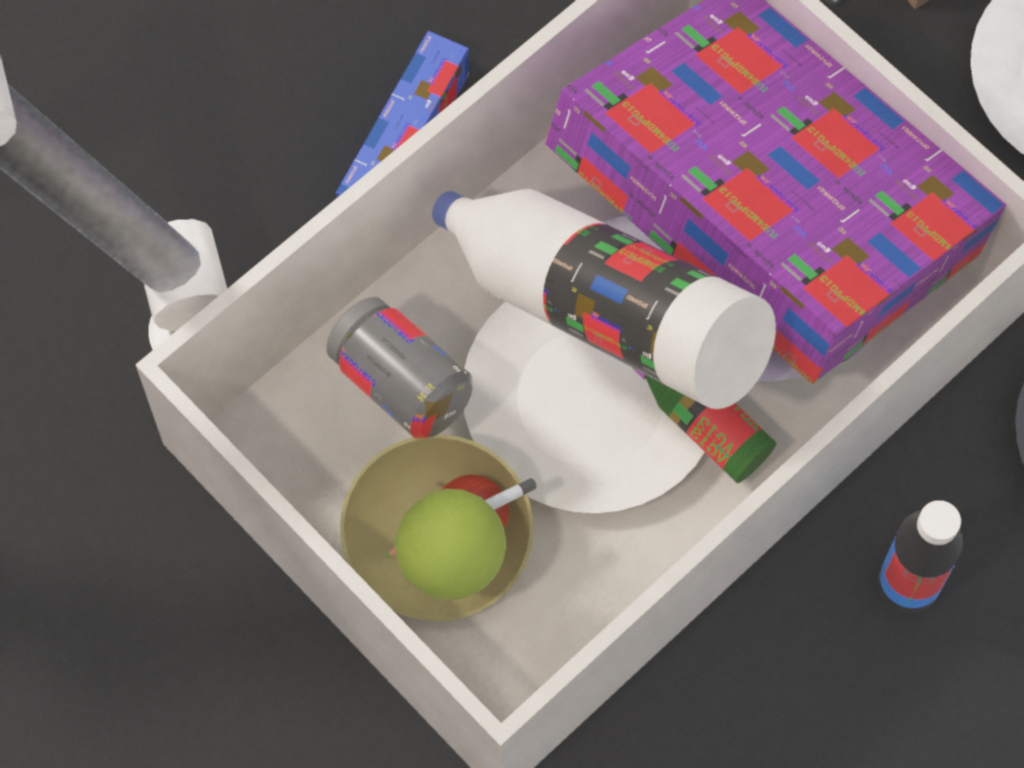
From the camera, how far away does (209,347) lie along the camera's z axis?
1.96 meters

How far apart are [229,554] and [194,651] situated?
84mm

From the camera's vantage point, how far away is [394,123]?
6.960 ft

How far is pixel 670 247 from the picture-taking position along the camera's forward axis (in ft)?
6.46

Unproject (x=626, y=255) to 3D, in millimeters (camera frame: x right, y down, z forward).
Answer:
(85, -95, 1877)

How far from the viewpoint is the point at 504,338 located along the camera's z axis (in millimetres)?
2082

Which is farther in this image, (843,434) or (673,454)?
(673,454)

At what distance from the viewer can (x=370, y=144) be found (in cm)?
211.4

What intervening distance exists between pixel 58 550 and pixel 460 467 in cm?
33.0

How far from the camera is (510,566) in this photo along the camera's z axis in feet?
6.56

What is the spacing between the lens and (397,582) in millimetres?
2010

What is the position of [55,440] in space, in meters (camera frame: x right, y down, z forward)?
(-0.371, 0.046, 2.065)

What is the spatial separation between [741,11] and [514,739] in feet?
2.07

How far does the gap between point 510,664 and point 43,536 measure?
0.39 m

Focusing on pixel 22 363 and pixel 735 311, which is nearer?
pixel 735 311

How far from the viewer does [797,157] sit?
6.473ft

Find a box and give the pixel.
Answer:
(774, 175)

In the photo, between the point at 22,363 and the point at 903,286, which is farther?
the point at 22,363
